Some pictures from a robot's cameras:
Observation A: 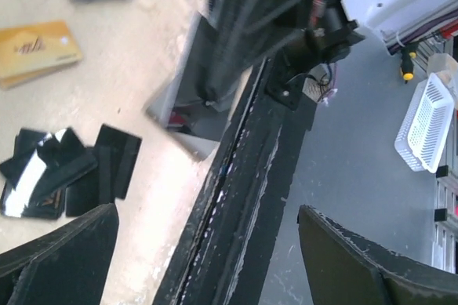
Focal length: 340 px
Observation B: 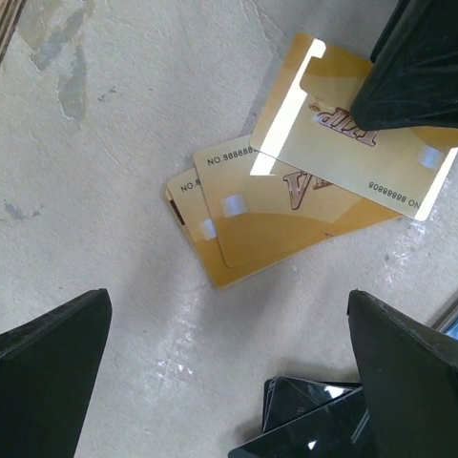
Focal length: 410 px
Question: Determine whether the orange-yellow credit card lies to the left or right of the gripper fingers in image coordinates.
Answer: Right

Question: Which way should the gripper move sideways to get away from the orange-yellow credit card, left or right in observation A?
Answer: Right

